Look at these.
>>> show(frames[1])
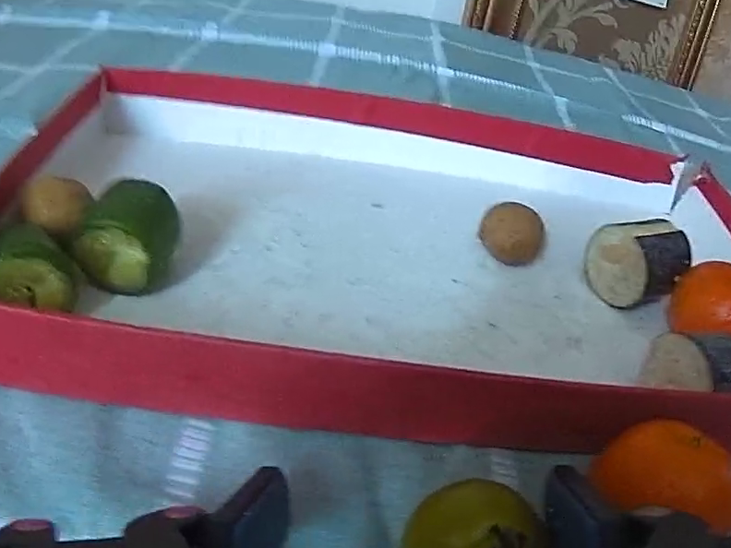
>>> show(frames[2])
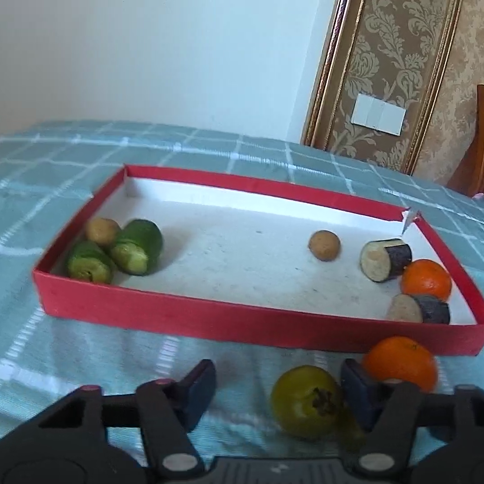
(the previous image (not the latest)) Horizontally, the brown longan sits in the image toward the right.
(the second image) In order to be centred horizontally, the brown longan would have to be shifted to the left.
